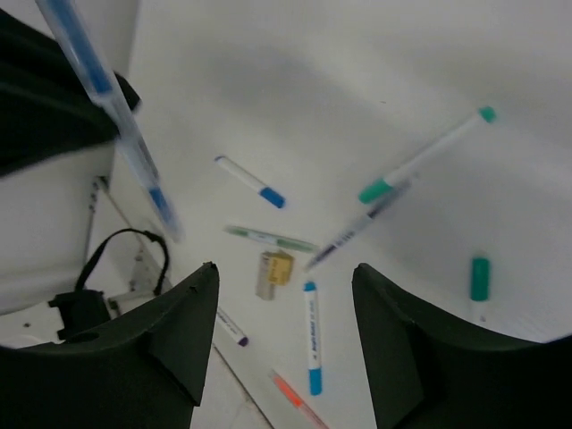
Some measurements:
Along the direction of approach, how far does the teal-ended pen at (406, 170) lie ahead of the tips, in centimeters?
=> Approximately 13.6 cm.
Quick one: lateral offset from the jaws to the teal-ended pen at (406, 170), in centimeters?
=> 9.7 cm right.
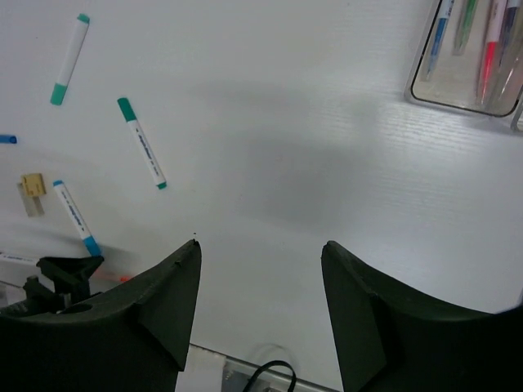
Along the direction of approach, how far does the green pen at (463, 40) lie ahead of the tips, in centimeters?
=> Approximately 21.7 cm.
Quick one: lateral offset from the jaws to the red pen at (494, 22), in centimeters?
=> 20.5 cm right.
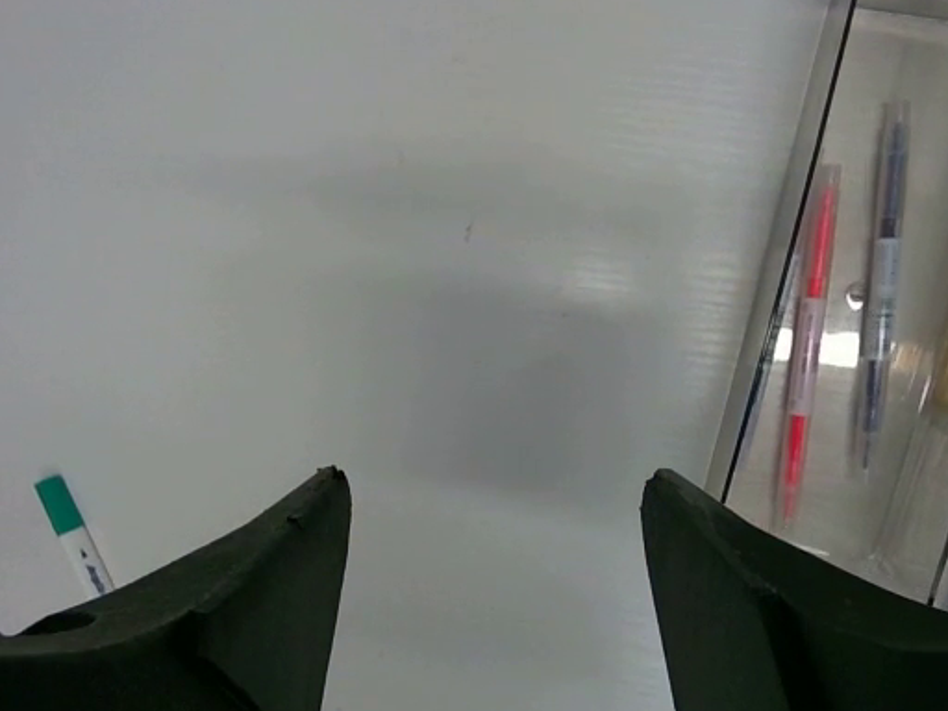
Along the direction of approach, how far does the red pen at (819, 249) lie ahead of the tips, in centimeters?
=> Approximately 15.1 cm.
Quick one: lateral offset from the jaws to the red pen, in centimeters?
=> 13.1 cm right.
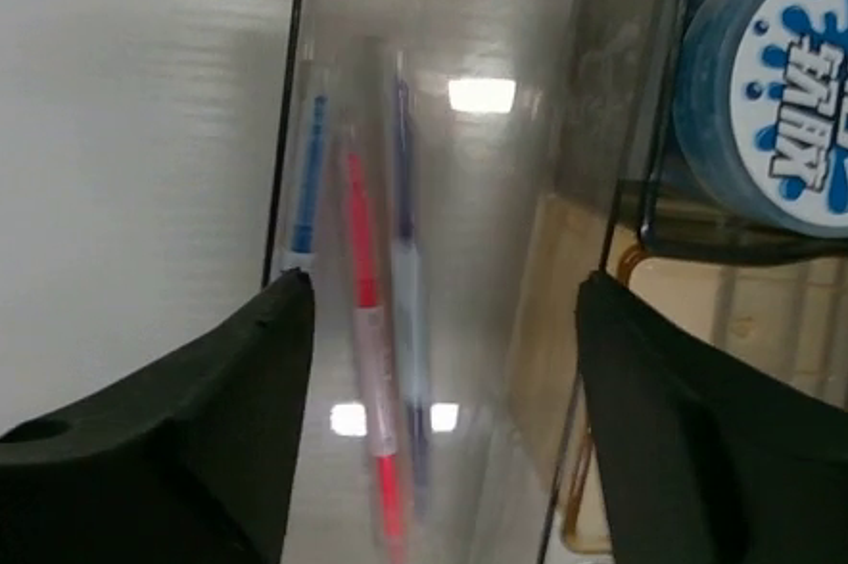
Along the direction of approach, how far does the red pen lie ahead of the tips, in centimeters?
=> Approximately 2.9 cm.
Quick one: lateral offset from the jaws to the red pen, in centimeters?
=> 2.3 cm left.
